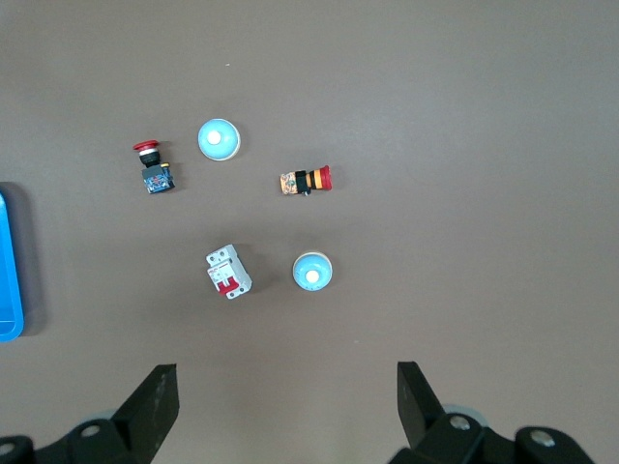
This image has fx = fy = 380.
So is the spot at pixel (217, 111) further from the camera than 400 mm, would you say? Yes
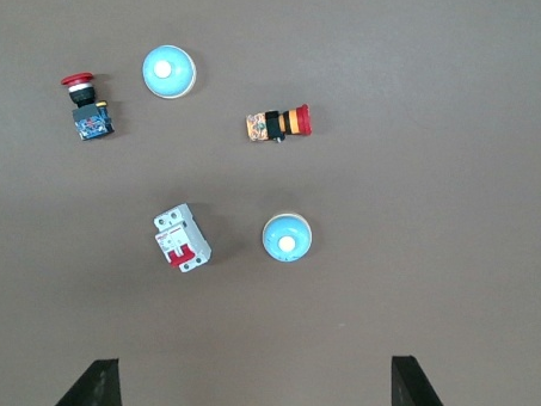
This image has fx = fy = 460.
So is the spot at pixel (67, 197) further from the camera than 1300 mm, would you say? No
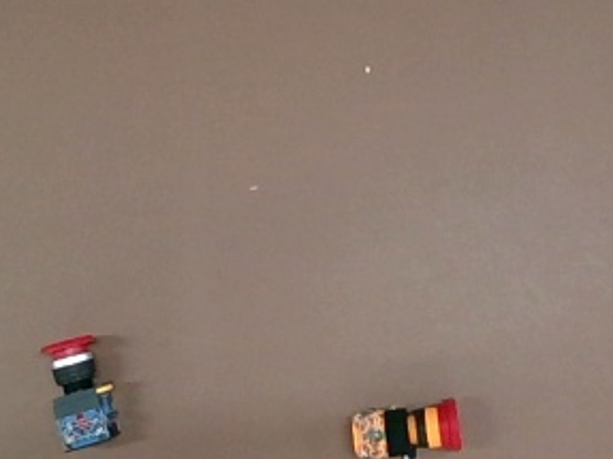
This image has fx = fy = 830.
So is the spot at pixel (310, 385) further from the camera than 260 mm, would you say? Yes
